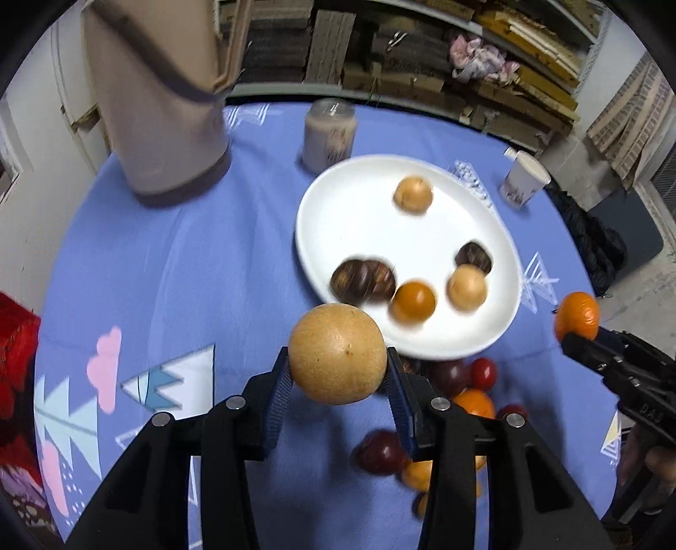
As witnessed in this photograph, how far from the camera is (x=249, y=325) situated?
0.728 feet

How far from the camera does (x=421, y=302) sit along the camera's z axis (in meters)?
0.210

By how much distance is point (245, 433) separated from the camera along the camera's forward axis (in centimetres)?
6.6

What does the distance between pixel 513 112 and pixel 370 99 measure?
761 millimetres

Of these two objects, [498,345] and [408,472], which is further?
[498,345]

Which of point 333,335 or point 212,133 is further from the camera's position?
point 212,133

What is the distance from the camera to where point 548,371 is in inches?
9.39

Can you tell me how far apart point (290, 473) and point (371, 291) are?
6.61 inches

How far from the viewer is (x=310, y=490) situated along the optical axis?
16.5cm

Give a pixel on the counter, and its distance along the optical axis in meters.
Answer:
(169, 262), 0.237 meters

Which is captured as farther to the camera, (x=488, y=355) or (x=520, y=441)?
(x=488, y=355)

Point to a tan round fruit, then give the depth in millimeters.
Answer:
(337, 353), 101 millimeters

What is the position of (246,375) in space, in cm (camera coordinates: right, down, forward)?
(-7.8, 7.4, 20.2)

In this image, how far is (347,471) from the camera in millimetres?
176

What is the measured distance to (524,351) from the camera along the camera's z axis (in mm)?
247

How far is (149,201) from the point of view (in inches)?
10.17

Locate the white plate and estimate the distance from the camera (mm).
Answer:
(351, 212), 288 mm

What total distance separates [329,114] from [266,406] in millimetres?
295

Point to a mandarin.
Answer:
(578, 315)

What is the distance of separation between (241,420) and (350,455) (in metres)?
0.155

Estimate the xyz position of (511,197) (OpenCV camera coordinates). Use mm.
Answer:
(297, -155, 357)
